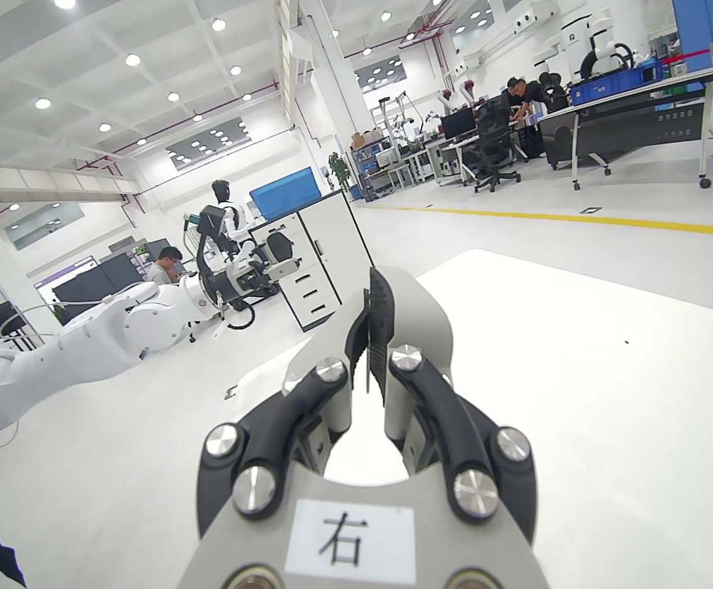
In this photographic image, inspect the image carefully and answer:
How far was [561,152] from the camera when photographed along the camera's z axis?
10.732 ft

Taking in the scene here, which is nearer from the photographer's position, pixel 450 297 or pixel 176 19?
pixel 450 297

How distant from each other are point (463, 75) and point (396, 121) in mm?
1641

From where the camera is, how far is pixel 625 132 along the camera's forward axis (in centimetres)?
224.6

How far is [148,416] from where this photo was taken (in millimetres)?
2260

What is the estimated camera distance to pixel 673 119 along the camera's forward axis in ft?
6.18

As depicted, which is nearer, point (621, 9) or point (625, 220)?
point (625, 220)

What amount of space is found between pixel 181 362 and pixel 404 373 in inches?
137.56

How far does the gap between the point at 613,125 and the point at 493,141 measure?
5.705 feet

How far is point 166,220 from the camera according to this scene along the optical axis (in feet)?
19.54

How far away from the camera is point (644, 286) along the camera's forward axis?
1309mm

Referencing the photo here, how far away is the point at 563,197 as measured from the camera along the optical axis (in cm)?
263.5

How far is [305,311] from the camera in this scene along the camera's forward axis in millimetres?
2532

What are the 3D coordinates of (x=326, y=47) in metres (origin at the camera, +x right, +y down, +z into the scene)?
(-0.421, -3.562, 4.107)

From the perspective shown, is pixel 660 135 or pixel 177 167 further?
pixel 177 167

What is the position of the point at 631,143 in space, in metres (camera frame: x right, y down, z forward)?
(2.189, -1.197, 2.254)

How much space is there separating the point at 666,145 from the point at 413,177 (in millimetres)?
3811
